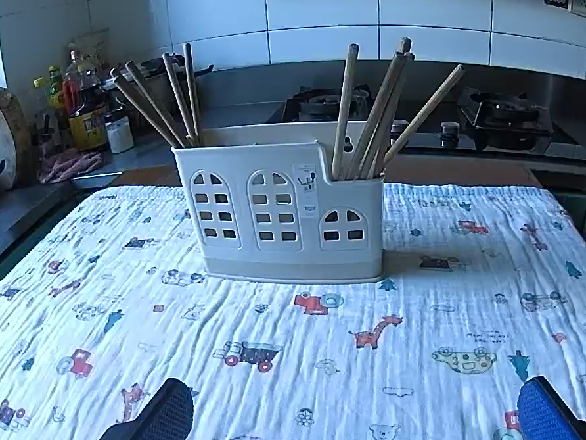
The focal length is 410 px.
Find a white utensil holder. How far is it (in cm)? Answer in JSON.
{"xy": [271, 214], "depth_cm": 36.1}
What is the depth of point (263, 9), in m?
1.004
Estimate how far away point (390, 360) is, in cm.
31.3
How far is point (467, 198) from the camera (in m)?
0.547
